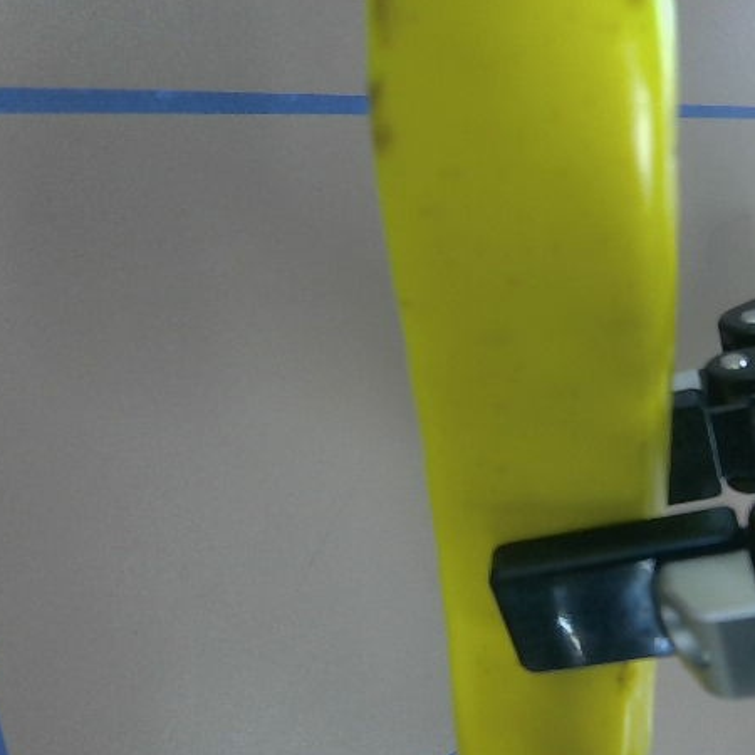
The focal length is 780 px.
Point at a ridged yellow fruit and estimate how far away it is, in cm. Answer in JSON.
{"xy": [525, 106], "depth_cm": 10.3}
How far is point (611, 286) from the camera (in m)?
0.11
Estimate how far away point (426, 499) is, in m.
0.47
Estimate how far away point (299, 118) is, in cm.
39.7
